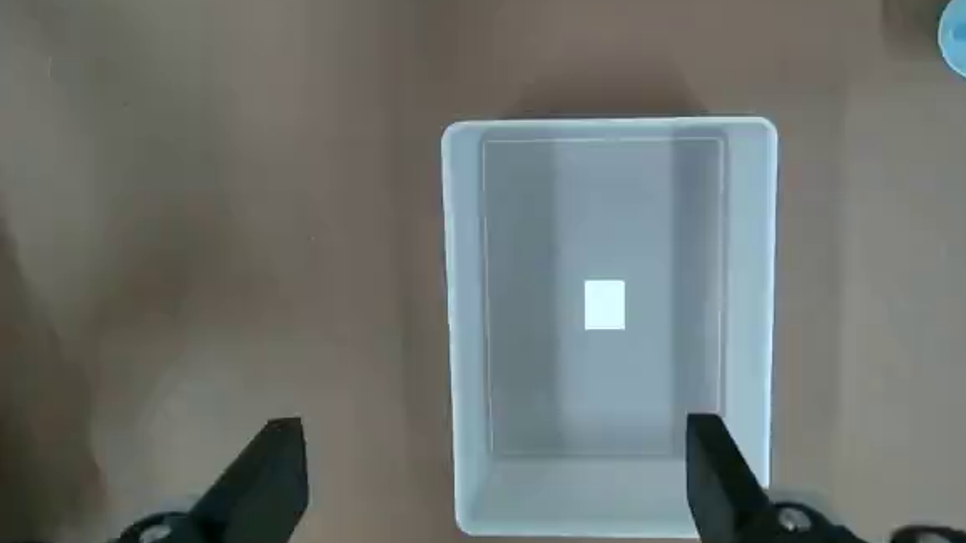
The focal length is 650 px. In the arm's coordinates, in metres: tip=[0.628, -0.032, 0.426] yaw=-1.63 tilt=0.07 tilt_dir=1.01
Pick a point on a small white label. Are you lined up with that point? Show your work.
Small white label: at (604, 294)
Spot straight below the gripper: (557, 215)
Error right in the picture ≈ 0.040 m
Error up in the picture ≈ -0.072 m
Picture right, in the arm's axes = (cos(yaw), sin(yaw)) = (cos(-1.63), sin(-1.63)) = (-0.059, -0.998)
Picture up, in the arm's axes = (-sin(yaw), cos(yaw)) = (0.998, -0.059)
Move = error right * picture right + error up * picture up = 0.040 * (-0.059, -0.998) + (-0.072) * (0.998, -0.059) = (-0.074, -0.036) m
Goal = tip + move = (0.628, -0.032) + (-0.074, -0.036) = (0.554, -0.068) m
Length of the move = sqrt((-0.074)^2 + (-0.036)^2) = 0.082 m
Lined up (within 0.02 m)? 0.082 >= 0.02, so no
